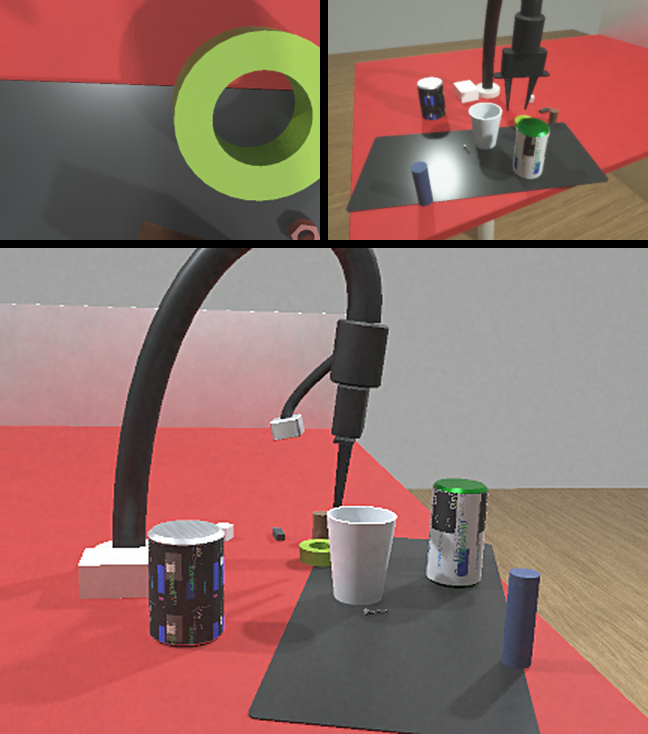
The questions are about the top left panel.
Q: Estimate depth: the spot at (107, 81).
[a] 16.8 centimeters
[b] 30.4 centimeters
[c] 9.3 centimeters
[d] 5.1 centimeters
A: [a] 16.8 centimeters
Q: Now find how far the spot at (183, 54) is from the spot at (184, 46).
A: 0.3 centimeters
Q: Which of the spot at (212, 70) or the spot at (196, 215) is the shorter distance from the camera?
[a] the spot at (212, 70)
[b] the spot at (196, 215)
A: [a] the spot at (212, 70)
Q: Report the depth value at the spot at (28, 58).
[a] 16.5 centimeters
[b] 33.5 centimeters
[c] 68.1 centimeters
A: [a] 16.5 centimeters
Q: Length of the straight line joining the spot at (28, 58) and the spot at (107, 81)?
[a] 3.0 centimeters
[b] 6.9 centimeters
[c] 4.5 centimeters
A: [a] 3.0 centimeters
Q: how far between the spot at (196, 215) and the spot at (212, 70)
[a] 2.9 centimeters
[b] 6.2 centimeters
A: [b] 6.2 centimeters
